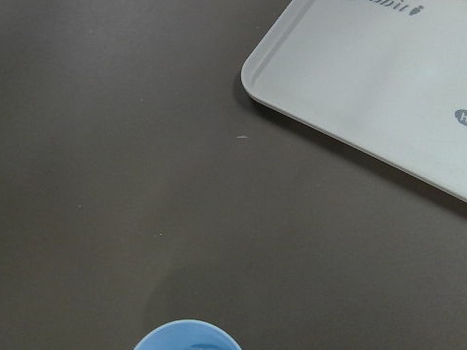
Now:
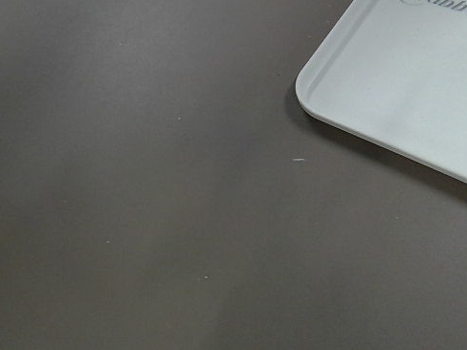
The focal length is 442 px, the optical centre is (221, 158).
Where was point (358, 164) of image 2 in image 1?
[290, 141]
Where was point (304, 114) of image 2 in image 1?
[248, 97]
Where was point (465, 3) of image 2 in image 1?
out of view
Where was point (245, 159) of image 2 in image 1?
[197, 136]
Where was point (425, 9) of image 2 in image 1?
[358, 4]
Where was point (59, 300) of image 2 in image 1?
[39, 254]
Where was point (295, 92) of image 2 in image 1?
[240, 79]
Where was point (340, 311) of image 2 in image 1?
[266, 260]
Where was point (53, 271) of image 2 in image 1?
[33, 230]
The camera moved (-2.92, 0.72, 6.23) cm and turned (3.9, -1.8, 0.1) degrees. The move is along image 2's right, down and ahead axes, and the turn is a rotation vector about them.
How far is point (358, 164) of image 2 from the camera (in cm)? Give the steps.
Match in image 1: (290, 141)
Lens distortion: small
Without the rotation = (290, 141) rotated by (-3.9, 1.8, -0.1) degrees = (304, 171)
Shift in x = 304 − 358 = -54 px
Pixels from centre = 304 − 221 = 83 px
Depth = (focal length × move right − pixels from centre × move ahead) ÷ shift = (442 × (-2.92) − 83 × 6.23) ÷ (-54) = (-1290.64 − 517.09) ÷ (-54) = -1807.73 ÷ (-54) = 33.5 cm
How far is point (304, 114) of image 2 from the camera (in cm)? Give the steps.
Match in image 1: (248, 97)
Lens distortion: small
Without the rotation = (248, 97) rotated by (-3.9, 1.8, -0.1) degrees = (262, 127)
Shift in x = 262 − 304 = -42 px
Pixels from centre = 262 − 221 = 41 px
Depth = (focal length × move right − pixels from centre × move ahead) ÷ shift = (442 × (-2.92) − 41 × 6.23) ÷ (-42) = (-1290.64 − 255.43) ÷ (-42) = -1546.07 ÷ (-42) = 36.8 cm
